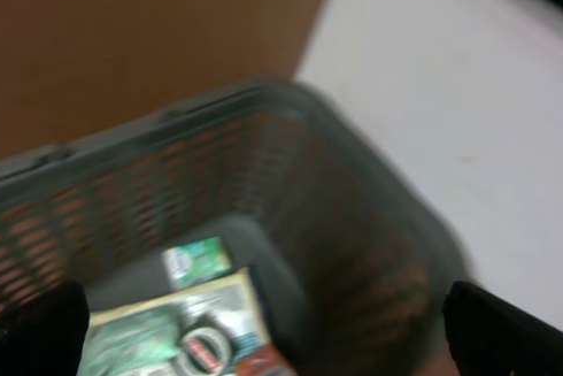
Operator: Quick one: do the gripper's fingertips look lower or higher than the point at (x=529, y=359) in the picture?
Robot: higher
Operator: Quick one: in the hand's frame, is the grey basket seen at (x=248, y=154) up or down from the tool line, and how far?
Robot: 11.6 cm down
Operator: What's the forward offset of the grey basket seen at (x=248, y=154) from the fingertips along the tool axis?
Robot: 36.0 cm
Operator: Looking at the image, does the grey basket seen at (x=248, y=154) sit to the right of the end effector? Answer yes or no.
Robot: no
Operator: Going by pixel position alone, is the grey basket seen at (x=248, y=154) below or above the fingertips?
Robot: above
